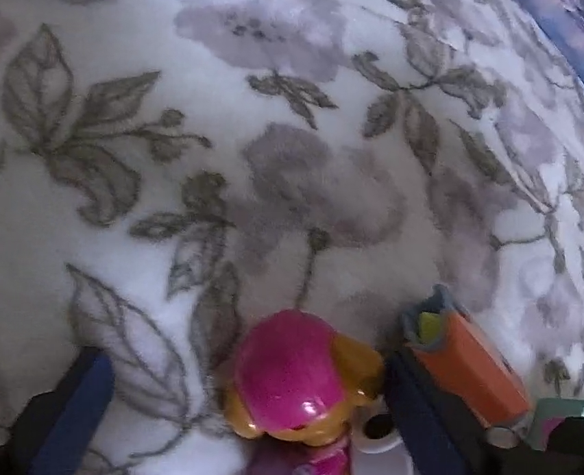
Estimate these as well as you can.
**what's the real distance the spot at pixel [450, 317] to the spot at pixel [124, 11]
(in mm)**
Around 161 mm.

**what's the real distance the spot at pixel [65, 398] to the spot at pixel [394, 425]
(in mm)**
Around 85 mm.

**what's the real distance the spot at pixel [520, 249] to the spot at pixel [504, 269]
(in mm)**
Around 19 mm.

**what is distance of the spot at pixel [450, 317] to the camera
(in mm)**
Around 130 mm.

**What depth would a depth sensor at the camera report for the spot at pixel [504, 269] in mm?**
Around 193 mm.

**When you look at this picture and think about how far things are from the camera, which would you say is nearer, the spot at pixel [65, 398] or the spot at pixel [520, 249]?**
The spot at pixel [65, 398].

